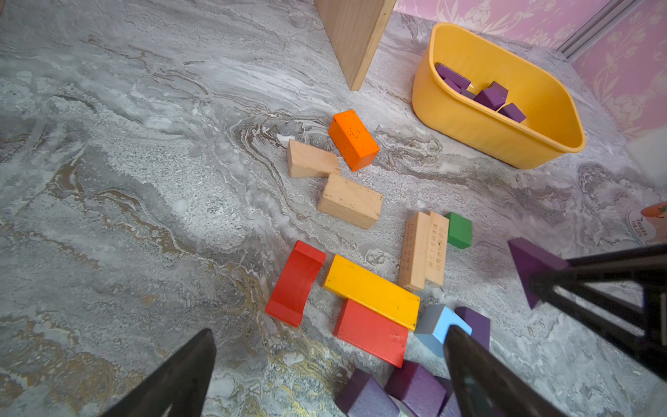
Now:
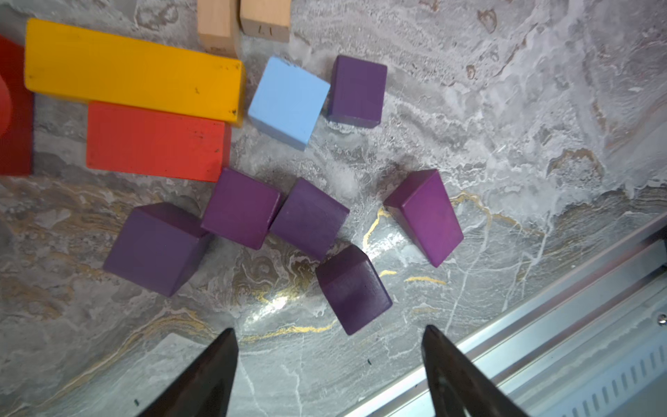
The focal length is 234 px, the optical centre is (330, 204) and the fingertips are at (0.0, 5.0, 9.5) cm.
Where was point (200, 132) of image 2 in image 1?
[396, 332]
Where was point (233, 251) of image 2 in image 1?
out of view
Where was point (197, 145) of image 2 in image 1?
[393, 339]
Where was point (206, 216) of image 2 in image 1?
[406, 393]
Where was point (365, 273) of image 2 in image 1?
out of view
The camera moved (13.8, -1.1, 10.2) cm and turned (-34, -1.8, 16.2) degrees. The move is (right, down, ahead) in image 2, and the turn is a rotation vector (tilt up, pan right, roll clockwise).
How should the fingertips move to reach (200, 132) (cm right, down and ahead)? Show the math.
Same point in image 1: (396, 332)
Lens distortion: small
With the camera's turn undone = (396, 332) rotated by (34, 1.8, -16.2) degrees = (408, 163)
Disparity in x = 408 - 200 = 208 px
Pixels from centre = 408 - 330 = 78 px
Depth = (focal length × move right - pixels from centre × move ahead) / disparity = (234 × 13.8 - 78 × 10.2) / 208 = (3229.2 - 795.6) / 208 = 2433.6 / 208 = 11.7 cm
Right of the camera ≈ -6.5 cm
Down from the camera ≈ -3.4 cm
Offset = (right, down, depth) - fingertips = (-6.5, -3.4, 11.7) - (0.0, 5.0, 9.5) = (-6.5, -8.4, 2.2) cm
Between the fingers? no
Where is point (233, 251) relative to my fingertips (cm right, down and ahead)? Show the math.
Same point in image 1: out of view, so can't triangulate
Depth by eye ≈ 13.9 cm
Right of the camera ≈ -5.8 cm
Down from the camera ≈ 2.6 cm
Offset = (right, down, depth) - fingertips = (-5.8, 2.6, 13.9) - (0.0, 5.0, 9.5) = (-5.8, -2.4, 4.4) cm
Between the fingers? no
